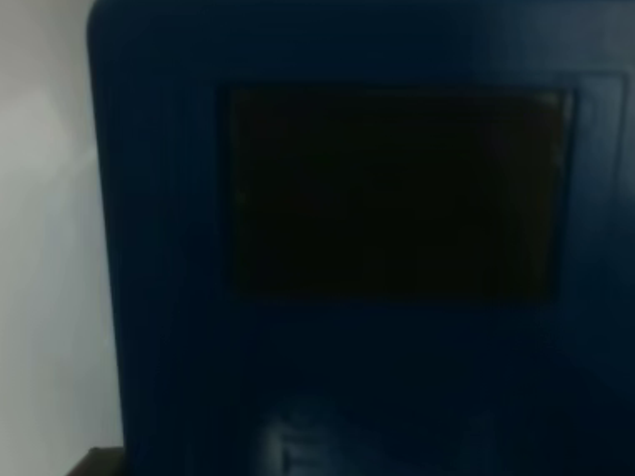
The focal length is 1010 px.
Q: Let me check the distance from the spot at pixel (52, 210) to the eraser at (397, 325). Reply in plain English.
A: Taking depth into account, the spot at pixel (52, 210) and the eraser at (397, 325) are 5.5 centimeters apart.
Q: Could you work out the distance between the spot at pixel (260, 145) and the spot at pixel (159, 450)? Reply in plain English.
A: The distance from the spot at pixel (260, 145) to the spot at pixel (159, 450) is 3.4 centimeters.
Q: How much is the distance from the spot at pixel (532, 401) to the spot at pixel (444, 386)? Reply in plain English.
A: The real-world distance between the spot at pixel (532, 401) and the spot at pixel (444, 386) is approximately 0.9 centimeters.
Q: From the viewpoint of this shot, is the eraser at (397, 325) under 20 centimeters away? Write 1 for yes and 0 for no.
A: 1
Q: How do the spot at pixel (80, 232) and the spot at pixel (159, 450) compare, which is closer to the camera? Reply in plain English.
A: Weighing the spot at pixel (80, 232) against the spot at pixel (159, 450) for camera distance, the nearer is the spot at pixel (159, 450).
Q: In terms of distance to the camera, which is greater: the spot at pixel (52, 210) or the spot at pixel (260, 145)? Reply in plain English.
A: For the spot at pixel (52, 210) versus the spot at pixel (260, 145), the deeper object is the spot at pixel (52, 210).
